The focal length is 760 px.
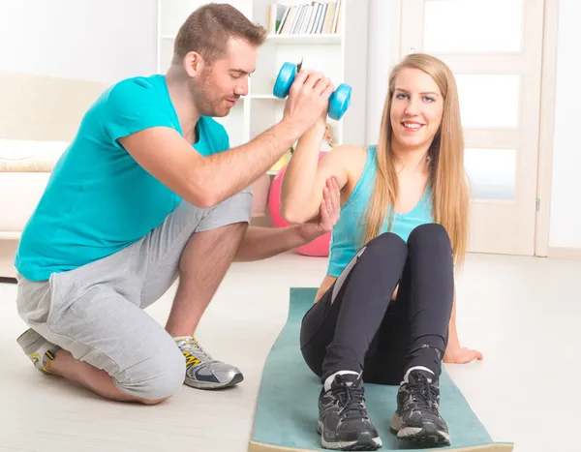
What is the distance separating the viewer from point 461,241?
2006 millimetres

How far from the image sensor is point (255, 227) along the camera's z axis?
2.10m

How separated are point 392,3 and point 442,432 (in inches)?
171

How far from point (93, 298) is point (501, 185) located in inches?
154

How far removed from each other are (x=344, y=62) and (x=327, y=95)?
11.5 ft

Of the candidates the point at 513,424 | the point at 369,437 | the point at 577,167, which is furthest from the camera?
the point at 577,167

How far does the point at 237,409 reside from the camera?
5.63 feet

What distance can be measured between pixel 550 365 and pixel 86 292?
1.36 m

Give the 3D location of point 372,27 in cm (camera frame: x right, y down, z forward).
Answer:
(58, -141, 541)

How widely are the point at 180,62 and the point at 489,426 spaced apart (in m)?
1.08

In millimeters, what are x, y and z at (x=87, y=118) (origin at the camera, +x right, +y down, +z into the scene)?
(-461, -244, 1726)

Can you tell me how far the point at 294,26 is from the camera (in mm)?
5293

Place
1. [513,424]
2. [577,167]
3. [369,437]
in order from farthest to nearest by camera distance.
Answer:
[577,167] → [513,424] → [369,437]

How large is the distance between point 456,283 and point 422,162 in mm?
1863

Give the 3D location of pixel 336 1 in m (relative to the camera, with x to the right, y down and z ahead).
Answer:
(0.31, -1.53, 5.18)

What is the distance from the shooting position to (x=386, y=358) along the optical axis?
1750mm

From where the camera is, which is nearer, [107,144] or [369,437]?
[369,437]

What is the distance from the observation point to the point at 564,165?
499 cm

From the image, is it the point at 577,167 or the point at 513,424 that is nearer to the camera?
the point at 513,424

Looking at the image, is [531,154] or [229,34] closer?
[229,34]

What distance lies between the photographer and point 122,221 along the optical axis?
1.79m

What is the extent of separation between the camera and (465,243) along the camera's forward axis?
2.03 meters

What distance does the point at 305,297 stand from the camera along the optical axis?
279cm
